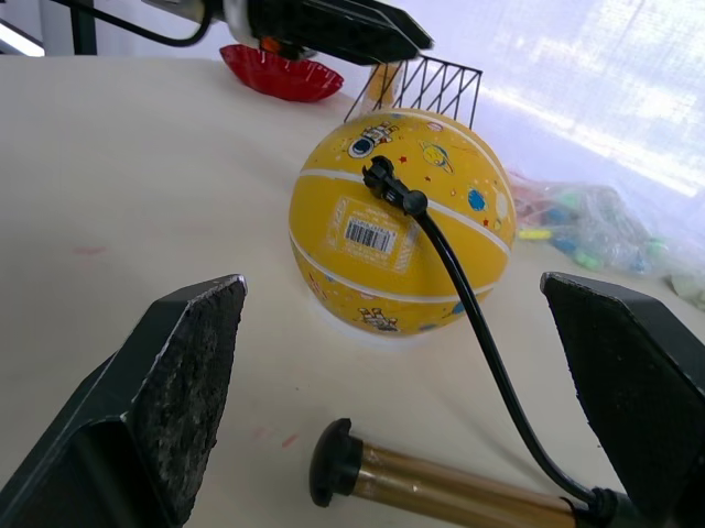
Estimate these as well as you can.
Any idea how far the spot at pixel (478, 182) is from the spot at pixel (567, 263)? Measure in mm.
328

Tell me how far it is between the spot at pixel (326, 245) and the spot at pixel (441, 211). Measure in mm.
77

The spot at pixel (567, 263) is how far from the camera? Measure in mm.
540

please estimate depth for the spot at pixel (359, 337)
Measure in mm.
348

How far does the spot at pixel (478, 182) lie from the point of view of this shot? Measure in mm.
278

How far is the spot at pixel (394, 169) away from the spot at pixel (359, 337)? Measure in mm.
142

